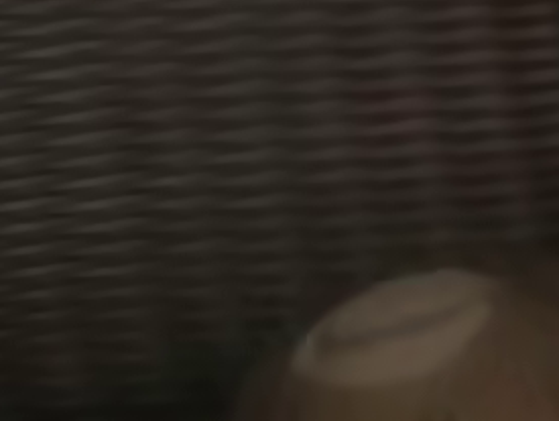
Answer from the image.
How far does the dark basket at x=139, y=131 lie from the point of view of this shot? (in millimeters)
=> I'd say 313 millimeters.
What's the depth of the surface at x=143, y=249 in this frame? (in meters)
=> About 0.312 meters from the camera.
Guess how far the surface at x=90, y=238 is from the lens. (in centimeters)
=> Roughly 31.0 centimeters from the viewpoint.
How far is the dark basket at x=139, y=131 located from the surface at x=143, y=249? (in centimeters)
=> Just about 3.0 centimeters.
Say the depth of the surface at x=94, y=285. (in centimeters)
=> It's 31.0 centimeters away.
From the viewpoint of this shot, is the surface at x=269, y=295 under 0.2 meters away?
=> No
